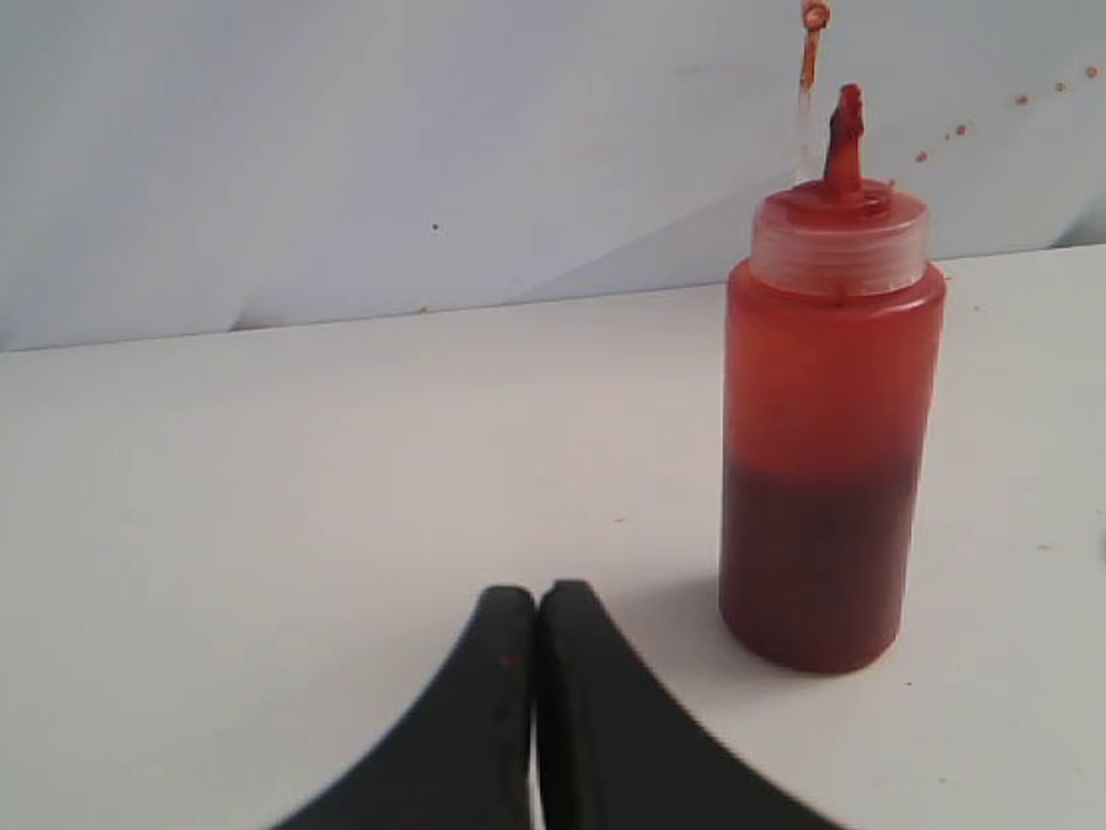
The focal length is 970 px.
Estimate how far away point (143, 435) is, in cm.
57.2
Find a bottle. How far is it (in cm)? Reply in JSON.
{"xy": [825, 400], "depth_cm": 31.5}
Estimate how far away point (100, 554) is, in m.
0.473
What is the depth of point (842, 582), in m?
0.351
